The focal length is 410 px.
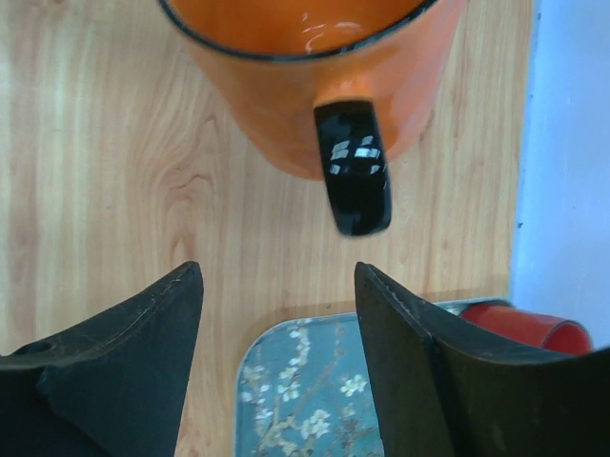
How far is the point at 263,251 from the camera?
301 mm

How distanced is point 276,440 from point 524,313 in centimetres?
23.6

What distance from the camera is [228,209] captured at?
28.5 cm

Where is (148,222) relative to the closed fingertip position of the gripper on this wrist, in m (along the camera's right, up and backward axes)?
(-0.087, 0.021, -0.110)

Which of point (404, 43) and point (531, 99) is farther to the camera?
point (531, 99)

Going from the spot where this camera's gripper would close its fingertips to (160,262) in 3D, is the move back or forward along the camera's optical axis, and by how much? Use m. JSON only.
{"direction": "forward", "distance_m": 0.117}

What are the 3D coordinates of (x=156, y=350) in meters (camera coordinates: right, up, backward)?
(-0.035, -0.029, -0.094)

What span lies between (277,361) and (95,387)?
258 mm

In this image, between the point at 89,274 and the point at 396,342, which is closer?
the point at 396,342

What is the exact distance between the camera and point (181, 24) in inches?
3.94

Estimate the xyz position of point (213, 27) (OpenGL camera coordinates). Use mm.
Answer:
(-29, 64, -127)

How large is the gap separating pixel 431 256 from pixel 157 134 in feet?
0.854

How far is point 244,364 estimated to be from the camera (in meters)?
0.295

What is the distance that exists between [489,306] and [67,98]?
0.385 m

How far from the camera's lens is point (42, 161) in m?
0.227

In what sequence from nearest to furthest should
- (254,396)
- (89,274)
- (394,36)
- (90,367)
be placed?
(90,367), (394,36), (89,274), (254,396)

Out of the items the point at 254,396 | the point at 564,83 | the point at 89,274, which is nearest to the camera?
the point at 89,274

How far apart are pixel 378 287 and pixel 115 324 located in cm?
7.1

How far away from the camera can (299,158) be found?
143 mm

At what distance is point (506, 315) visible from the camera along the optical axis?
370mm

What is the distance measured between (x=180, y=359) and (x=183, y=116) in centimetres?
19.1

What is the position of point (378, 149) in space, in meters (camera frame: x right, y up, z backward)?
(0.017, 0.018, -0.094)

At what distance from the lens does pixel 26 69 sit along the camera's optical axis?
0.220 meters

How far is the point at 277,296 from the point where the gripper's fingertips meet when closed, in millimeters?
165

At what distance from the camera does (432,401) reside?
3.01 inches

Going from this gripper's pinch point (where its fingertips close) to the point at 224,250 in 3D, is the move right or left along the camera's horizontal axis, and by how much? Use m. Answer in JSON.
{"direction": "left", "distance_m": 0.043}

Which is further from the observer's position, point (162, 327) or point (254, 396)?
point (254, 396)
